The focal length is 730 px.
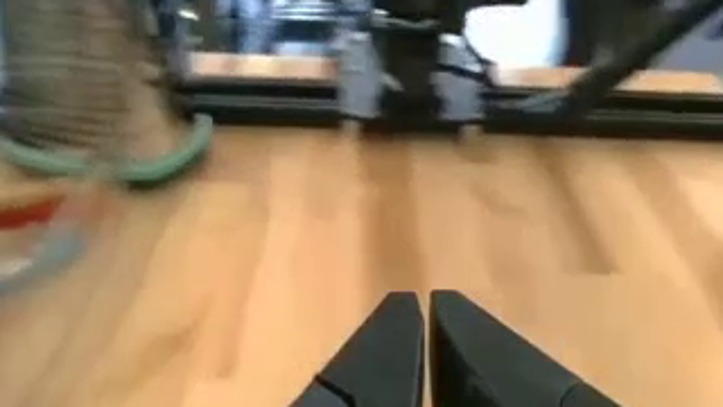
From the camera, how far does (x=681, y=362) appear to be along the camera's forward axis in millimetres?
414

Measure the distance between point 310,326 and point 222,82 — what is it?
1.161ft

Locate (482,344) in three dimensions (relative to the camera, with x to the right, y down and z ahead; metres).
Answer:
(0.014, 0.016, 0.084)

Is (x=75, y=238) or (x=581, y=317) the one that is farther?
(x=75, y=238)

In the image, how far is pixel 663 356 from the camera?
41.9 cm

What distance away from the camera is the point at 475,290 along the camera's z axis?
0.466 m

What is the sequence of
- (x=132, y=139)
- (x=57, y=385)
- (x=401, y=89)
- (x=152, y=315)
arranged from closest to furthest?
(x=57, y=385) < (x=152, y=315) < (x=132, y=139) < (x=401, y=89)

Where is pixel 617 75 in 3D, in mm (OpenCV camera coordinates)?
(228, -114, 649)

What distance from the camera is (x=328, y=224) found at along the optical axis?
52.5 cm

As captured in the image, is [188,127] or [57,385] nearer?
[57,385]

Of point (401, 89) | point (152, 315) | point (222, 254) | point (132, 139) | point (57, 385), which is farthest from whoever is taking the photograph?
point (401, 89)

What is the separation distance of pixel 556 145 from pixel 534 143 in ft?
0.065

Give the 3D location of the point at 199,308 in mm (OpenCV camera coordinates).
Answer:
(-97, 63, 439)

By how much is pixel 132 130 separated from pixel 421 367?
1.664ft

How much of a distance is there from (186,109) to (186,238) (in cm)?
14.3

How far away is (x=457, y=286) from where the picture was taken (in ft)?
1.541

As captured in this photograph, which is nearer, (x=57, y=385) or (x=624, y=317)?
(x=57, y=385)

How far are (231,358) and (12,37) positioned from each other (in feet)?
0.991

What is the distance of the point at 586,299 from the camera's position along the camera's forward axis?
18.13 inches

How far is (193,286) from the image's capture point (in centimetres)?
45.9

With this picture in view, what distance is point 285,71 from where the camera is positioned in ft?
2.485

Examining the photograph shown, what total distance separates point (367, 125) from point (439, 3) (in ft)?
1.236

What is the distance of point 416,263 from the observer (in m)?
0.488
